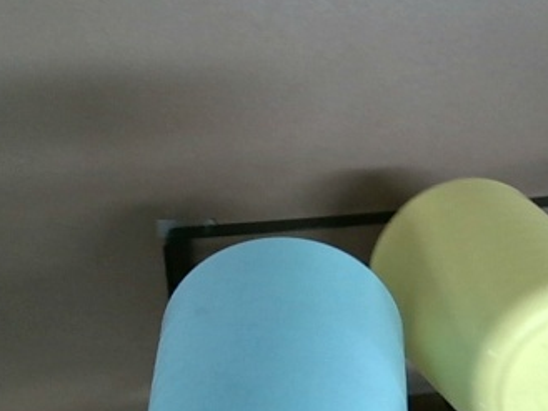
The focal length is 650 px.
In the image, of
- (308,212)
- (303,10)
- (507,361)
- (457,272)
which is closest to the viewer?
(507,361)

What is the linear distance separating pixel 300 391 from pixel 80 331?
219 mm

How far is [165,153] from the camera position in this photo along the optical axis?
0.311 m

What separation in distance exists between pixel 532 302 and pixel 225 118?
6.98 inches

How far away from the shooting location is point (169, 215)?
1.046 feet

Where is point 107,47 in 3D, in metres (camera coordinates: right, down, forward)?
(-0.073, -0.070, 0.295)

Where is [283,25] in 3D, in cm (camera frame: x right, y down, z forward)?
(0.5, -8.2, 29.9)

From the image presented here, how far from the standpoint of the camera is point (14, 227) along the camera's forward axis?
313mm

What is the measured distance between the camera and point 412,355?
0.218m

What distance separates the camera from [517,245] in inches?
7.74

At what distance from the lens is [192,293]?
183 mm

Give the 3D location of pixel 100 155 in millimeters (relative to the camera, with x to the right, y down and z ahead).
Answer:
(-80, -23, 308)

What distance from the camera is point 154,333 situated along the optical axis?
0.336 meters

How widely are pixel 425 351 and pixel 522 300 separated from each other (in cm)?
4.1

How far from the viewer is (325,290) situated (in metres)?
0.173

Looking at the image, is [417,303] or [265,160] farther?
[265,160]

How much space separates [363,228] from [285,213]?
0.041 meters

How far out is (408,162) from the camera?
0.323 m

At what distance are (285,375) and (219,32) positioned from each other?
19.5 centimetres

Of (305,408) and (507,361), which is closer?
(305,408)

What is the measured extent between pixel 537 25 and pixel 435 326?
0.605 ft

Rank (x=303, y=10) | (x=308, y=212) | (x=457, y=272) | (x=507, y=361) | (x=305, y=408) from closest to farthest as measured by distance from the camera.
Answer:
(x=305, y=408), (x=507, y=361), (x=457, y=272), (x=303, y=10), (x=308, y=212)

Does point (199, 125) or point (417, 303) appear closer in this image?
point (417, 303)
